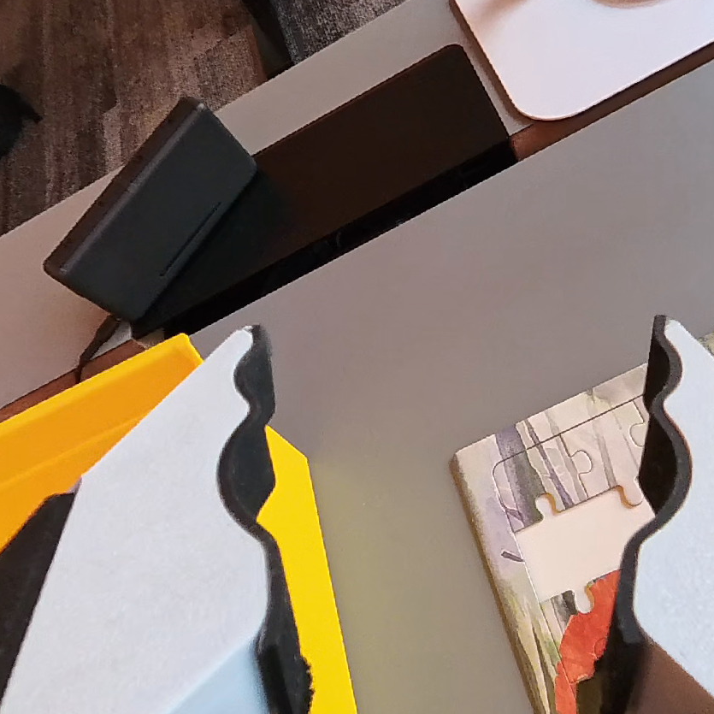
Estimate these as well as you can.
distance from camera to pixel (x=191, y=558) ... 0.08 metres
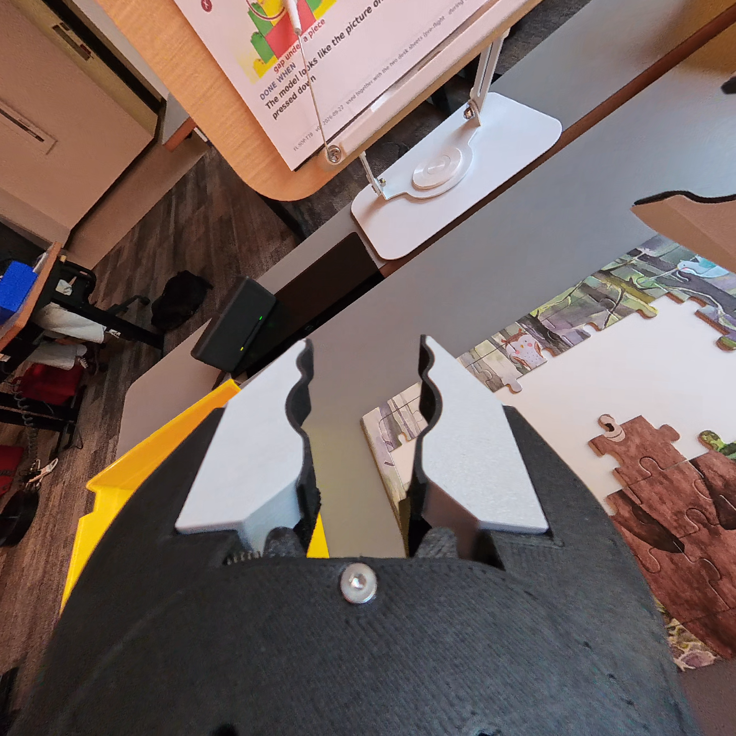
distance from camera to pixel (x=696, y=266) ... 0.22 metres
